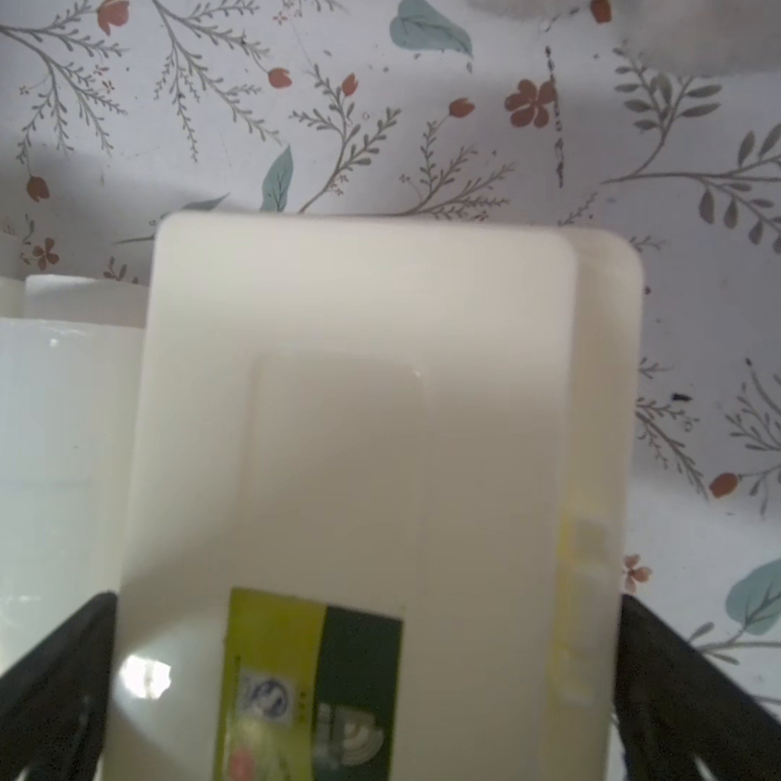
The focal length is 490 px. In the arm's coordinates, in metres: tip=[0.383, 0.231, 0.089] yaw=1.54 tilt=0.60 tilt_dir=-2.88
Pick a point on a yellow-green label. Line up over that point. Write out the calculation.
Yellow-green label: at (309, 687)
Spot straight below the gripper: (366, 625)
Offset right in the image ~ -0.007 m
Offset up in the image ~ -0.003 m
Image right, in the arm's axes = (cos(yaw), sin(yaw)) = (cos(1.54), sin(1.54)) = (0.031, 1.000)
Image up, in the arm's axes = (-sin(yaw), cos(yaw)) = (-1.000, 0.031)
Move = offset right * image right + offset up * image up = -0.007 * (0.031, 1.000) + (-0.003) * (-1.000, 0.031) = (0.003, -0.007) m
Target = tip + move = (0.383, 0.231) + (0.003, -0.007) = (0.386, 0.224) m
Distance to move = sqrt(0.003**2 + (-0.007)**2) = 0.008 m
Lined up to begin with (within 0.02 m)? 0.008 < 0.02, so yes
